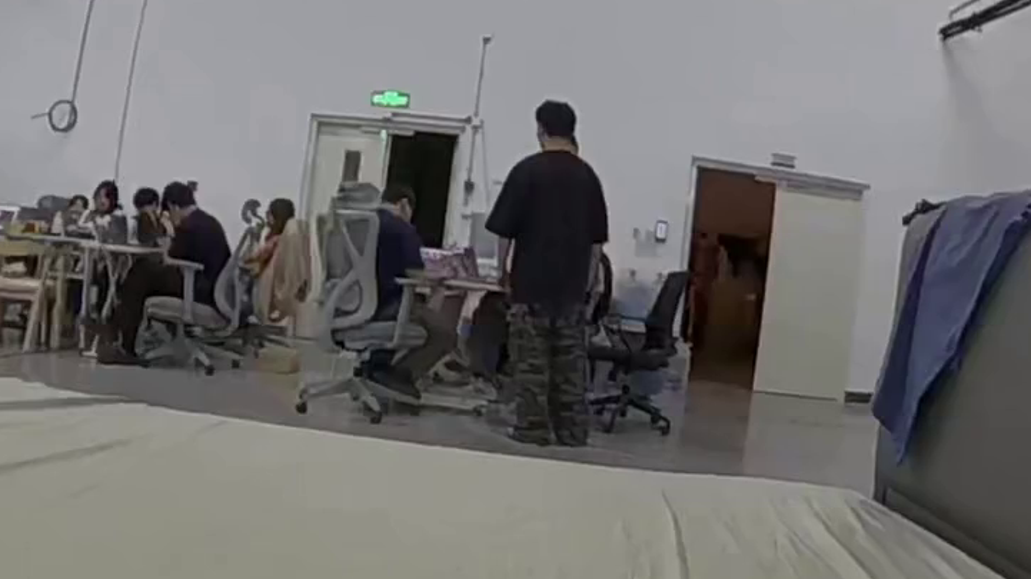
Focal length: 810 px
For the shirt at [556, 206], is its width over 0.39 m? yes
